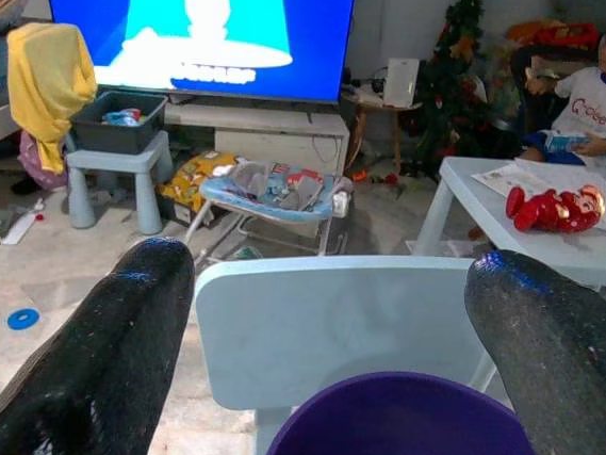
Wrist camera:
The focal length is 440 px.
camera range to the surface at x=158, y=220 (meters):
1.535
est. distance the surface at x=197, y=313 to the surface at x=174, y=361 (meters):
0.387
the surface at x=547, y=388 or the surface at x=22, y=318 nearer camera:
surface at x=547, y=388
farther of the surface at x=331, y=375 and the surface at x=540, y=187:
surface at x=540, y=187
nearest pick (the surface at x=197, y=313, the surface at x=174, y=361):
surface at x=174, y=361
